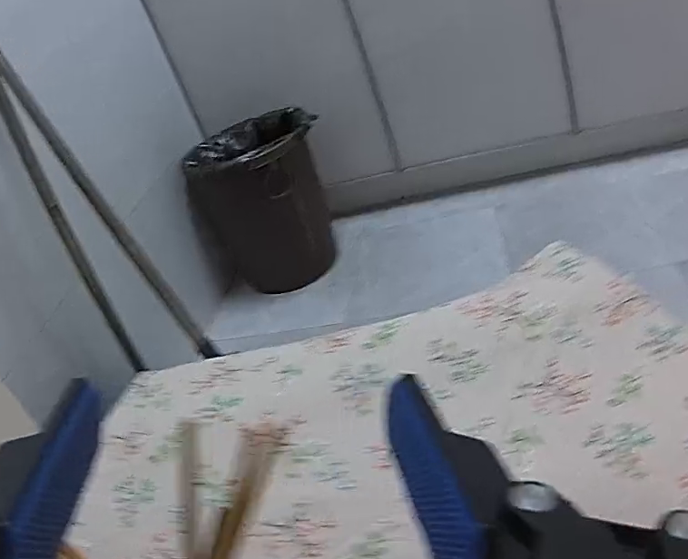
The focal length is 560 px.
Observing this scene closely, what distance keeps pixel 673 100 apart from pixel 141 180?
112.8cm

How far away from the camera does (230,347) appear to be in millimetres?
1040

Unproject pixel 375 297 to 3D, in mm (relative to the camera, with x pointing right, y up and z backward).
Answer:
(58, -33, -1035)

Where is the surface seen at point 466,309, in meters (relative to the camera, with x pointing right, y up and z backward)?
(0.109, -0.027, -0.486)

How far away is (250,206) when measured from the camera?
39.79 inches

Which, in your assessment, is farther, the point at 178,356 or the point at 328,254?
the point at 328,254

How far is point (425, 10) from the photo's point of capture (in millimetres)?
1001

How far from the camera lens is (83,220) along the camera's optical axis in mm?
776

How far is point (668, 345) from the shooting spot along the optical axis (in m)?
0.394

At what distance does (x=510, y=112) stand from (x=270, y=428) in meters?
0.912

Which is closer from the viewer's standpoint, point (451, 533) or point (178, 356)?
point (451, 533)

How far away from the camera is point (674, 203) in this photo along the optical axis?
960 mm

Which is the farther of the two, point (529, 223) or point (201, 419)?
point (529, 223)

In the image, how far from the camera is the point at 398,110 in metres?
1.135

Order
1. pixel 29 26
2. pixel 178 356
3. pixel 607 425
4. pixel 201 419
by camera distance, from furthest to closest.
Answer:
pixel 178 356 → pixel 29 26 → pixel 201 419 → pixel 607 425

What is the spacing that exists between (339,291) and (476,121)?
0.464m

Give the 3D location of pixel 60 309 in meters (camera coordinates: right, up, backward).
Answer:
(-0.387, -0.046, -0.699)

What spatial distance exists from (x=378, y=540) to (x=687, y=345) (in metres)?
0.281

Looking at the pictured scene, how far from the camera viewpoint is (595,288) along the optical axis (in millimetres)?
457

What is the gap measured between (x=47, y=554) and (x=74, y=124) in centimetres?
85.9

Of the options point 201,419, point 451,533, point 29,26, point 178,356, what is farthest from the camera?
point 178,356

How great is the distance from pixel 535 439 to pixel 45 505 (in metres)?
0.358

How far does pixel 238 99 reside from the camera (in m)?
1.151
